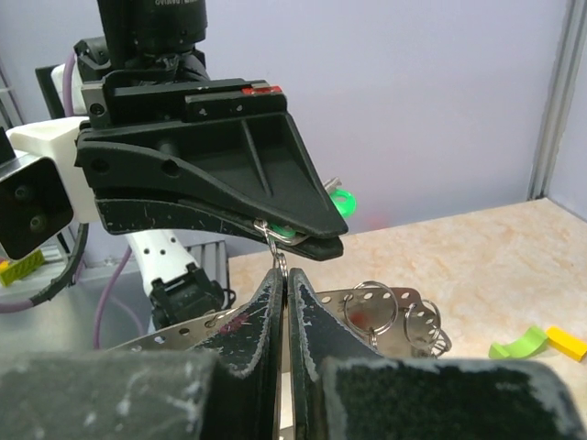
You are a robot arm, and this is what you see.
How far away from the viewer does the surface at x=435, y=35 sit? -> About 713mm from the camera.
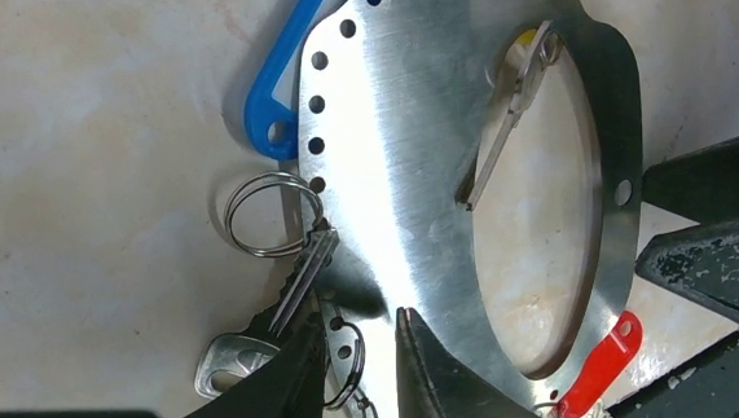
How far away from the viewer does the surface at x=409, y=83 sit? -> About 141mm from the camera.
